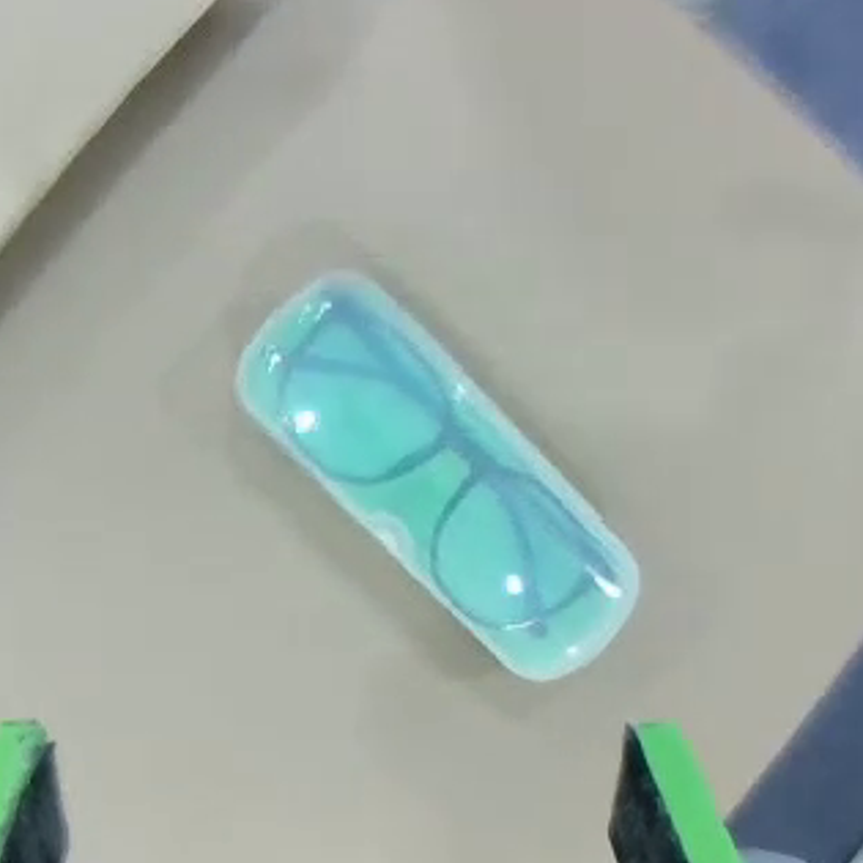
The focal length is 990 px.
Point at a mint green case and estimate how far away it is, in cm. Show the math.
Location: (442, 486)
Opposite edges: (275, 310), (606, 642)
Size in the image = sqrt((606 - 275)^2 + (642 - 310)^2) = 469 px
Actual size: about 16.1 cm
Depth = focal length * actual size / size in the image = 990 * 16.1 / 469 = 34.0 cm
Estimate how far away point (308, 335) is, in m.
0.324
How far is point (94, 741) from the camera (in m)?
0.347
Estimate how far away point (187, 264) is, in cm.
33.8
